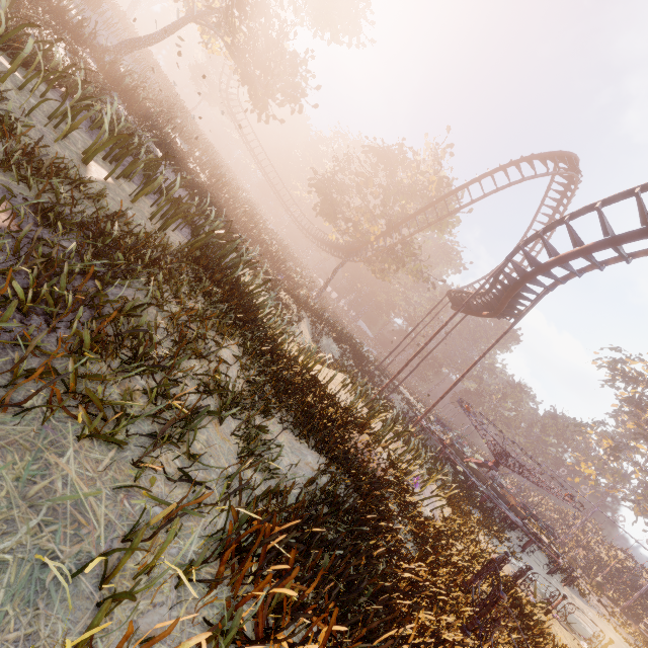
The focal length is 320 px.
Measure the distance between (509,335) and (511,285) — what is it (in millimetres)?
70739

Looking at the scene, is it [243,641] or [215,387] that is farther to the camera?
[215,387]

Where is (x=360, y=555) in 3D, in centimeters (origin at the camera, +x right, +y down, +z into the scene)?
(44, 276, 387)

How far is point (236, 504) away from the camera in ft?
9.68

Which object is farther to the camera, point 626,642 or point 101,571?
point 626,642

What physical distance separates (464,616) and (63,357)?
9.05 metres

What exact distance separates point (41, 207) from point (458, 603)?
1028 centimetres

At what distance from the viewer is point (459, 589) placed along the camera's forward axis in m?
8.21

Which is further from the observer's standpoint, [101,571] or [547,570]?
[547,570]

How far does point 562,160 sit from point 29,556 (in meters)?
31.9

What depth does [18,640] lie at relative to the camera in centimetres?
114

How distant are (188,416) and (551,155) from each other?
29779 mm

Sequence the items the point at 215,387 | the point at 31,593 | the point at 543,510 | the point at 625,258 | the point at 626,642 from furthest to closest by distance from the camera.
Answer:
1. the point at 543,510
2. the point at 626,642
3. the point at 625,258
4. the point at 215,387
5. the point at 31,593

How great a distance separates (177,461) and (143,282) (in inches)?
110

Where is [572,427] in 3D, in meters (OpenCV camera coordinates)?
(48.52, 20.26, 63.25)

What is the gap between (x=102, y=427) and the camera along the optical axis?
2049 mm

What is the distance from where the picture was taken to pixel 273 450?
16.5 feet

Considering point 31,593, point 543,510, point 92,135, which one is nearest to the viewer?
point 31,593

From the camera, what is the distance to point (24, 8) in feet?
34.2

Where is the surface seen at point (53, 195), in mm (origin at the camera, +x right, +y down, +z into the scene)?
(-3491, -1651, 4176)

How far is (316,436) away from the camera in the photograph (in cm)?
690

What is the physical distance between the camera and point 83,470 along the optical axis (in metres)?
1.82

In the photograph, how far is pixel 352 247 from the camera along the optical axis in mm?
36000
